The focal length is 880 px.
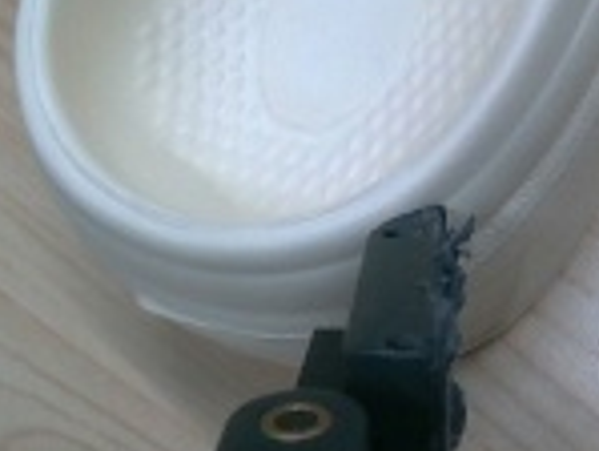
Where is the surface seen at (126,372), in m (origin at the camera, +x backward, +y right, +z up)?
(-0.158, -0.029, -0.025)

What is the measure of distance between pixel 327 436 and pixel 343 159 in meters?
0.09

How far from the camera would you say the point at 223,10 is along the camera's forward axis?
17.0 centimetres

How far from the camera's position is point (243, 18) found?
0.558 feet

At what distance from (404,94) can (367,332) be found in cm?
9.0

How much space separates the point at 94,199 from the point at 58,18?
39 mm

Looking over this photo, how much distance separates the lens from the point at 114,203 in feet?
0.41

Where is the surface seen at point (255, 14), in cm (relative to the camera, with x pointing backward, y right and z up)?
(-17.0, -0.7, 4.0)

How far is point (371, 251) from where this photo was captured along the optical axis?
94 millimetres

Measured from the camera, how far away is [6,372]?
0.539ft

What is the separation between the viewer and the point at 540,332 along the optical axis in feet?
0.45

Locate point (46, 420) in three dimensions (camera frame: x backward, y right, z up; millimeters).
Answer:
(-158, -42, -33)

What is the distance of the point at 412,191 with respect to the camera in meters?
0.11

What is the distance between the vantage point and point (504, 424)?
136 millimetres

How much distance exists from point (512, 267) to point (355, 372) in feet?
0.19

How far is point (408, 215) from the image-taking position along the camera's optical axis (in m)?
0.10
